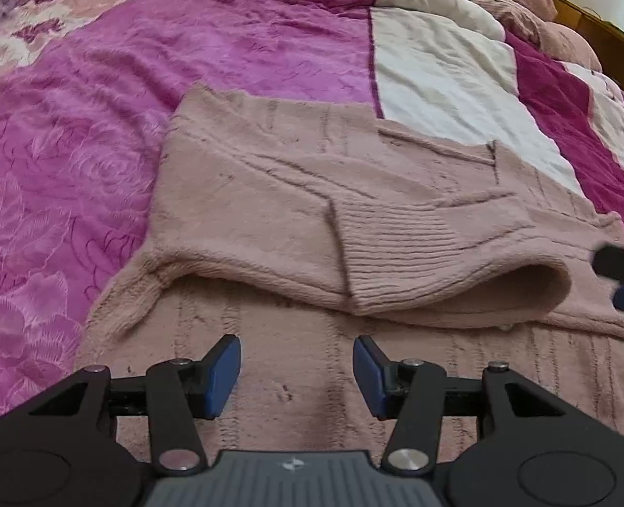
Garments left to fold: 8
**Question:** Given 30 centimetres, is the white quilt panel located at (441, 73) nearer the camera than that? True or false?
**Answer:** False

**Question:** Estimate the camera's range to point (541, 334). Answer in a sentence.
**Answer:** The camera is separated from point (541, 334) by 22.9 centimetres.

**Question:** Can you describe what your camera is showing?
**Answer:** A dusty-pink knitted garment lies partly folded on a magenta and white bed cover, with my black gripper fingers in front of it.

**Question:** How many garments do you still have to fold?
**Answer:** I have 8 garments left to fold.

**Question:** How far is the magenta rose-embossed plush blanket located at (10, 198) from where the picture was taken? Answer in a sentence.
**Answer:** The magenta rose-embossed plush blanket located at (10, 198) lies at roughly 20.2 centimetres from the camera.

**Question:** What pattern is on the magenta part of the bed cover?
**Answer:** A floral pattern

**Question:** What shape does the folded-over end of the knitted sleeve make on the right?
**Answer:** It curves round into a rounded loop.

**Question:** Along the viewing direction, how far away is point (136, 426)? Answer in a sentence.
**Answer:** In this image, the depth of point (136, 426) is roughly 13.6 centimetres.

